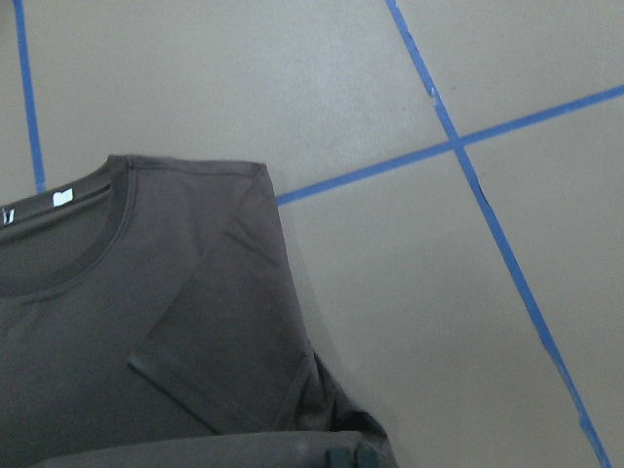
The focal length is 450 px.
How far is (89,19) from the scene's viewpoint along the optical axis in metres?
0.50

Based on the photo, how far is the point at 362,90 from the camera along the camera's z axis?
453 millimetres

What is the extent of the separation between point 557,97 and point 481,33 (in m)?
0.10

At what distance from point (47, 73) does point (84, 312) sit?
268 millimetres

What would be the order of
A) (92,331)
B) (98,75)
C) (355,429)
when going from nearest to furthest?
(355,429) < (92,331) < (98,75)

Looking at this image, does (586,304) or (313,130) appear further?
(313,130)

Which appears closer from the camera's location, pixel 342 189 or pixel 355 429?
pixel 355 429

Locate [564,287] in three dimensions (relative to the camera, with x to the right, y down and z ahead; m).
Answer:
(0.212, 0.046, 0.382)

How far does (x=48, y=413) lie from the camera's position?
1.218 ft

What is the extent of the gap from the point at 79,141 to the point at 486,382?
0.44 meters

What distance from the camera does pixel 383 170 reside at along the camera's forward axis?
42.5cm

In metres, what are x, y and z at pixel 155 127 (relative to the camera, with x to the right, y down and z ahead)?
(-0.158, -0.106, 0.453)

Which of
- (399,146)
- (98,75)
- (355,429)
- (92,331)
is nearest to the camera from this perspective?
(355,429)

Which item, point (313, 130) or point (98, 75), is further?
point (98, 75)

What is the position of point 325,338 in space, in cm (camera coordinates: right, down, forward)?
(1.0, 9.0, 38.0)

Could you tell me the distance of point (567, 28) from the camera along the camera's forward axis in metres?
0.46

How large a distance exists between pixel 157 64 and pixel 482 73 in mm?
335

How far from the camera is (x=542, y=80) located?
17.53 inches

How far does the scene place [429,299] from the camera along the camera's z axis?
0.39 m

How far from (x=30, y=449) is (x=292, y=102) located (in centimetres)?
38.2

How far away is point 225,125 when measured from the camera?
17.69 inches

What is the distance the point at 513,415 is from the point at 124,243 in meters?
0.36

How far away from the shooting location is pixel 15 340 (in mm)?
392
